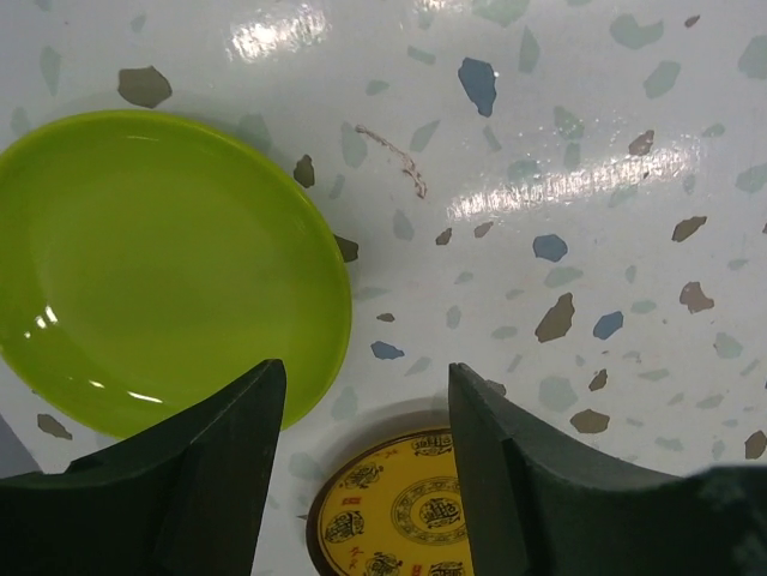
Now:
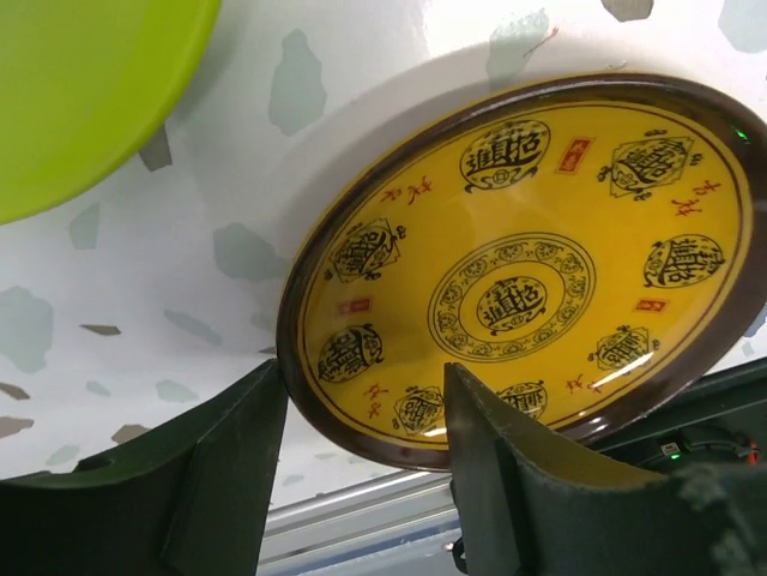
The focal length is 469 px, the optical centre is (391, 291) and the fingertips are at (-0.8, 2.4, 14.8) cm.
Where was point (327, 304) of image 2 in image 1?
[338, 497]
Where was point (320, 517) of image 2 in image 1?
out of view
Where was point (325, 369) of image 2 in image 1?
[329, 533]
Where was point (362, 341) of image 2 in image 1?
[352, 520]
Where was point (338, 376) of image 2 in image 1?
[335, 539]
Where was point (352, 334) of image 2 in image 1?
[348, 515]
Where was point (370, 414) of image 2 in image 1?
[350, 566]
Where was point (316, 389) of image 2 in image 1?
[322, 545]
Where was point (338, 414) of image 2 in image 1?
[331, 563]
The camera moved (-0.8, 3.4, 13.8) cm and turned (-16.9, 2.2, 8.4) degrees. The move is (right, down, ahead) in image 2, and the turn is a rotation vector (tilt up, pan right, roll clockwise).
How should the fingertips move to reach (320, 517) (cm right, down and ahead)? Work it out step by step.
Match in image 1: out of view, so can't triangulate
Depth by eye: about 23.3 cm
Right of the camera = (x - centre x) * depth / focal length = (320 - 391) * 23.3 / 469 = -3.5 cm
Down from the camera = (y - centre y) * depth / focal length = (517 - 291) * 23.3 / 469 = 11.2 cm
From the fingertips = (right, down, depth) - fingertips = (-3.5, 11.2, 23.3) - (-0.8, 2.4, 14.8) = (-2.7, 8.8, 8.5) cm
Between the fingers? no
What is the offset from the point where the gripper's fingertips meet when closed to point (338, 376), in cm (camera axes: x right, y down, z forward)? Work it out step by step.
Match in image 1: (335, 539)
Lens distortion: small, but the point shifts too little to triangulate reliably
Depth by eye: about 15.0 cm
Right of the camera = (x - centre x) * depth / focal length = (338 - 391) * 15.0 / 469 = -1.7 cm
Down from the camera = (y - centre y) * depth / focal length = (376 - 291) * 15.0 / 469 = 2.7 cm
From the fingertips = (right, down, depth) - fingertips = (-1.7, 2.7, 15.0) - (-0.8, 2.4, 14.8) = (-0.9, 0.3, 0.2) cm
Between the fingers? yes
